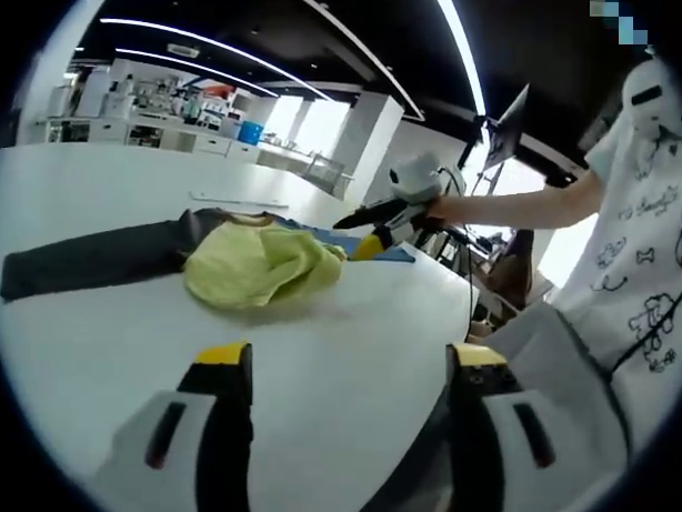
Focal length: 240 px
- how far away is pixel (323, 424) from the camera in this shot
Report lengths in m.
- Somewhere near 0.162 meters.
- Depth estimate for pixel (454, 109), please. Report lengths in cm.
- Pixel (454, 109) sits about 356.8 centimeters away.
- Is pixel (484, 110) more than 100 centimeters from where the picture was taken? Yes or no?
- Yes.
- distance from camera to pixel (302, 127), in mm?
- About 5892 millimeters from the camera.
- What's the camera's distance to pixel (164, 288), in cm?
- It's about 21.0 centimeters away.
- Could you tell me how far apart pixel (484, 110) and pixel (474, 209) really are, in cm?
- They're about 356.3 centimeters apart.
